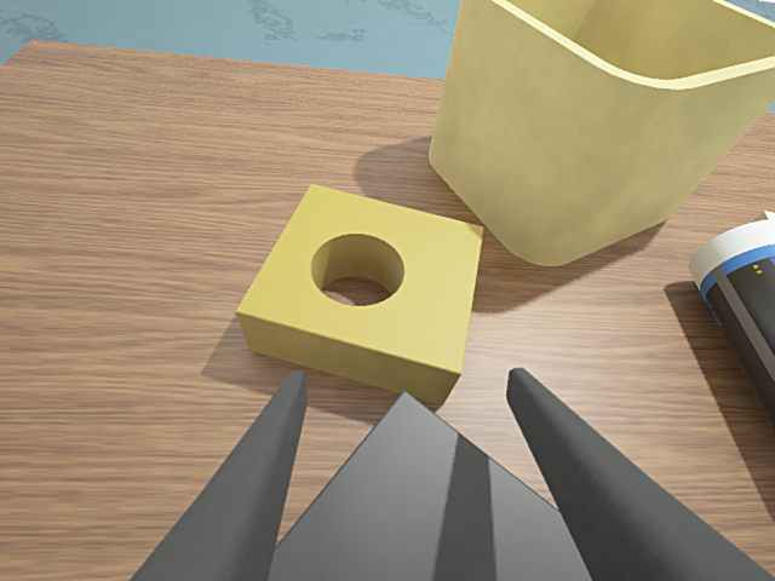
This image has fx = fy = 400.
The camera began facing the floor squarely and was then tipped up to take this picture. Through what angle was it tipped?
37 deg
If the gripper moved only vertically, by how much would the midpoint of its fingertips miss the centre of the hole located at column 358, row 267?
68 millimeters
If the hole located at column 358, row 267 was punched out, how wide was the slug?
42 millimeters
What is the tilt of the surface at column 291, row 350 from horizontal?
90 deg
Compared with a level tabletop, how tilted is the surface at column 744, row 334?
84 deg
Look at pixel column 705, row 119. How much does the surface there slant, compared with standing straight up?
0 deg
